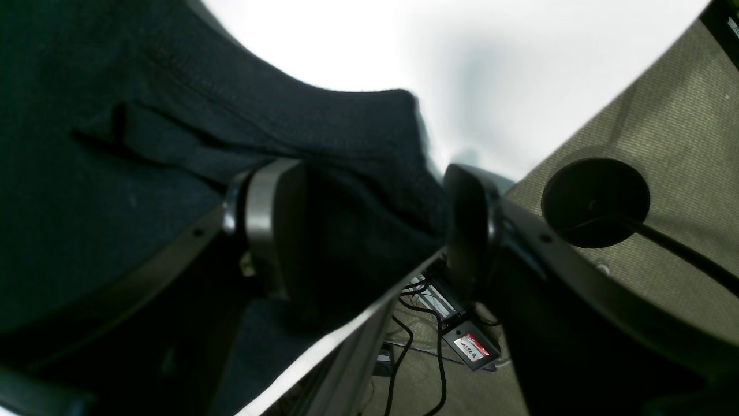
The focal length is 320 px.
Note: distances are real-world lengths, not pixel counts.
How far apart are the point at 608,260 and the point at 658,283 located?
12.5 centimetres

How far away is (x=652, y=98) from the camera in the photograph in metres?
0.693

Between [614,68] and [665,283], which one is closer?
[614,68]

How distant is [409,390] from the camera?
1010 millimetres

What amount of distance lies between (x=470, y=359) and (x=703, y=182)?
2.221 ft

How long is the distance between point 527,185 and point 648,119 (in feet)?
0.935

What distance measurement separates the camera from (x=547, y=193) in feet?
2.526

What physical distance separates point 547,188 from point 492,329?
391mm

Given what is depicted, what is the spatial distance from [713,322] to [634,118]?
0.534m

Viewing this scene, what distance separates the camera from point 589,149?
74.3 cm

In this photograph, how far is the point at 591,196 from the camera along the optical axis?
0.741m

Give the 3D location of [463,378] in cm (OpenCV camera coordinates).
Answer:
(28.3, 51.4, 95.5)

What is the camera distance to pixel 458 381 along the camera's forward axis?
961 mm

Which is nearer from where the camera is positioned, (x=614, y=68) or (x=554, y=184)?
(x=614, y=68)

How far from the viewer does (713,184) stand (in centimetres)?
69.6

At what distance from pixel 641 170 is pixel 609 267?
0.800 feet

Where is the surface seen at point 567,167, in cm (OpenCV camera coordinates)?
(46.8, -9.6, 75.0)

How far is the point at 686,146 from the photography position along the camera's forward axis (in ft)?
2.277

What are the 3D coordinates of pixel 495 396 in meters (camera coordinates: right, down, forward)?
(0.373, 0.561, 0.941)

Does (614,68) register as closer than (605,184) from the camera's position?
Yes

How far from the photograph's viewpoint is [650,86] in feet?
2.261
